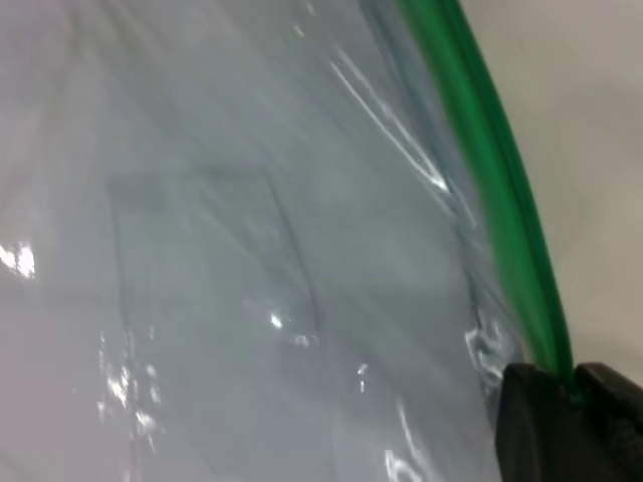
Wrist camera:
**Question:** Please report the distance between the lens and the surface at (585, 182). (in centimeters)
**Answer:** 17.7

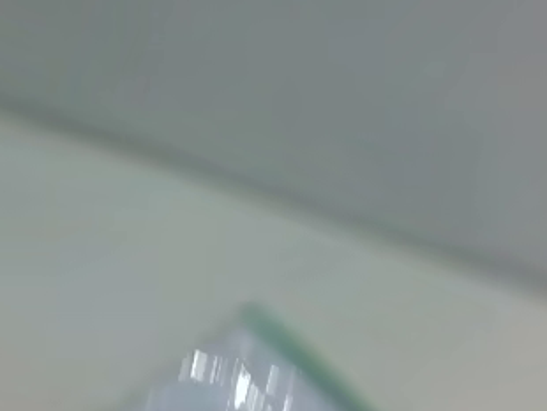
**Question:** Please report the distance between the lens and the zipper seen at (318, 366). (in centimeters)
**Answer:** 76.0

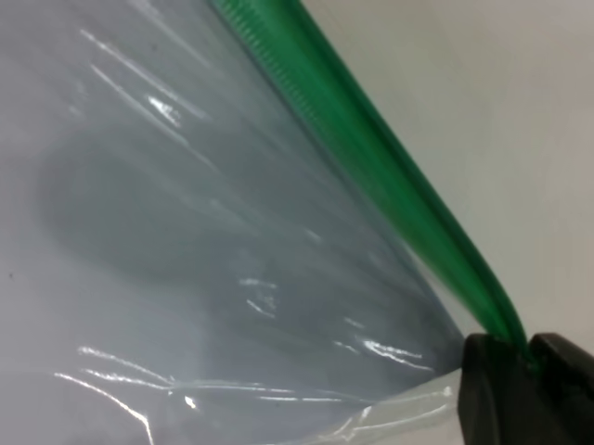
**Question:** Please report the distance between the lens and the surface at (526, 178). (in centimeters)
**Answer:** 17.8

